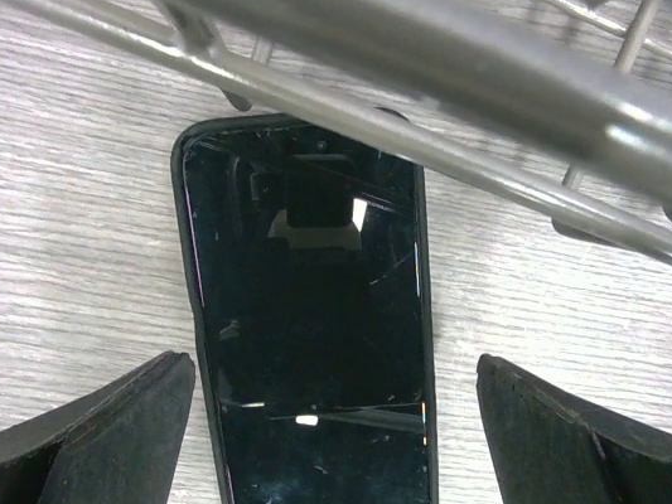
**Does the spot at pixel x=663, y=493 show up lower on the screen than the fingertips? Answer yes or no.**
Yes.

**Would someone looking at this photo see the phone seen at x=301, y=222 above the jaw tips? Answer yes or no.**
Yes.

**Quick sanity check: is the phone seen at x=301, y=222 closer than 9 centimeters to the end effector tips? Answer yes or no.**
Yes.

